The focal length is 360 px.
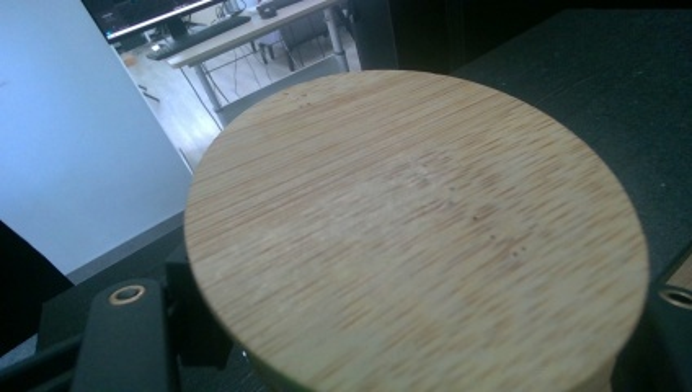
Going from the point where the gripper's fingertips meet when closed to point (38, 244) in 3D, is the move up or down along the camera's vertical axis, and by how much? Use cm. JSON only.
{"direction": "down", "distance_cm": 18.6}

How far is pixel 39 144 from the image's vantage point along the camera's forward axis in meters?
1.301

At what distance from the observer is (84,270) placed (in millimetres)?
1552

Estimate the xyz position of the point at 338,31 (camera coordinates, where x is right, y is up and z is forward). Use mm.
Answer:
(-39, 903, 1942)

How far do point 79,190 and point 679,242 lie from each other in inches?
70.01

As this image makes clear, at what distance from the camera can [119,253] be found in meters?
1.619

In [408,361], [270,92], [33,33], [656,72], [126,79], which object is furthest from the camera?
[270,92]

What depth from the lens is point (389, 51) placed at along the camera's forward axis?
5.096 ft

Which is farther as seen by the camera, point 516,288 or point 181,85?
point 181,85

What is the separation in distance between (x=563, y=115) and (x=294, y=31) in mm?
3213

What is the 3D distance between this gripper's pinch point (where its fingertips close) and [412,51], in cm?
153.2

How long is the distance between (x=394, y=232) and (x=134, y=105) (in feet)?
5.496

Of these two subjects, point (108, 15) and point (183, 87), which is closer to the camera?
point (108, 15)

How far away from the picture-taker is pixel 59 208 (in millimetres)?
1413

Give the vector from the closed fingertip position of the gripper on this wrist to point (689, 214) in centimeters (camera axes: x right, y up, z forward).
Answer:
(12.9, 0.0, 2.8)

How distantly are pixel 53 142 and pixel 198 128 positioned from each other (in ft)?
4.882

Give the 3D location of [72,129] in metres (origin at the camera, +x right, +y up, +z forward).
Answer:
(-1.046, 0.254, 1.345)

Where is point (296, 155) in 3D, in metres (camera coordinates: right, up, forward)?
(-0.011, 0.009, 0.078)

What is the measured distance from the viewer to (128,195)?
1557 mm

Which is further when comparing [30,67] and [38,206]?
[38,206]

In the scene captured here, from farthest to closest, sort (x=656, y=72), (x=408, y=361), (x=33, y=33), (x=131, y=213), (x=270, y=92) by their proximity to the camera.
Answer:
(x=270, y=92) > (x=131, y=213) > (x=33, y=33) > (x=656, y=72) > (x=408, y=361)

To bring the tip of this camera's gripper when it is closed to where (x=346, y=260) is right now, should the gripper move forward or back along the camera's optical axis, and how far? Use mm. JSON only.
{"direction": "back", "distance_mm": 55}

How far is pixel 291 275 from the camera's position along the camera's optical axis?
57 mm

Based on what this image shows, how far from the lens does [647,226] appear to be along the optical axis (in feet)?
0.468

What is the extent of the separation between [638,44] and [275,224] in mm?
324

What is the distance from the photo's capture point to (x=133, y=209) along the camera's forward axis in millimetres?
1594
